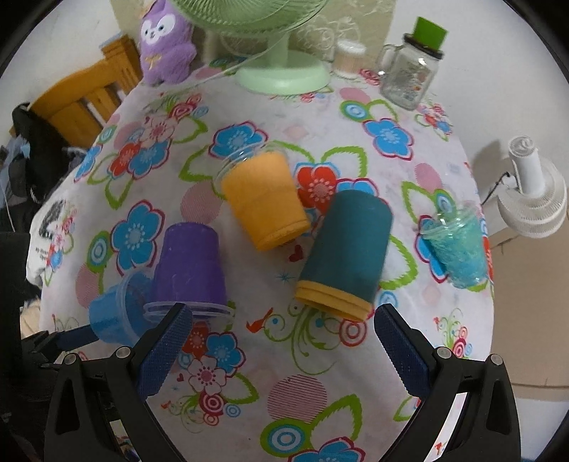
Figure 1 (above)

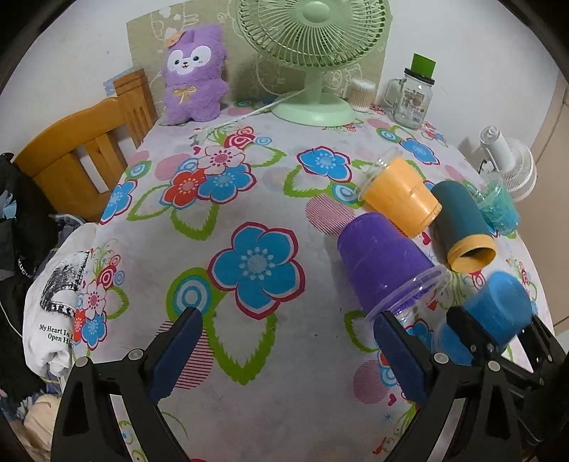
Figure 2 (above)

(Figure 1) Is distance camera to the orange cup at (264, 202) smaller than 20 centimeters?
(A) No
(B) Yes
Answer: (B)
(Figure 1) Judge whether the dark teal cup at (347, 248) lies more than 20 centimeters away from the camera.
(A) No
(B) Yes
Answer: (A)
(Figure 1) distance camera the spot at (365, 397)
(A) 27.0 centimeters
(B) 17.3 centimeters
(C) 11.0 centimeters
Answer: (B)
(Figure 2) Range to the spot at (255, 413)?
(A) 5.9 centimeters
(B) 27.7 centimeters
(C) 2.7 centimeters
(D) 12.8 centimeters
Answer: (D)
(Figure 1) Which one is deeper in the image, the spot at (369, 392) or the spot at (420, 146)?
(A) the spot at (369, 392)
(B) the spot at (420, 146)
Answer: (B)
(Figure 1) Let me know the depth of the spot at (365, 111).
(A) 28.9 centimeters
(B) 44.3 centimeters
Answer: (A)
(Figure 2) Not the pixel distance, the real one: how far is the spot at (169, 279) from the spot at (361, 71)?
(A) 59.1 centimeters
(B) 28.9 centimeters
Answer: (A)
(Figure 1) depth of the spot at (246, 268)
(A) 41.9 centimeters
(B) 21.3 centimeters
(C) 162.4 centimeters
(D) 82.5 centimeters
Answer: (B)
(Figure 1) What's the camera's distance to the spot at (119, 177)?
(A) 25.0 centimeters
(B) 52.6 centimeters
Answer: (A)
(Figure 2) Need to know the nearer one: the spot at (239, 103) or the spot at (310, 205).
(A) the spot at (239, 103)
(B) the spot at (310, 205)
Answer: (B)
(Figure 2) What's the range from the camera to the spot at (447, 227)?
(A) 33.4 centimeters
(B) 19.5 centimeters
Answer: (B)
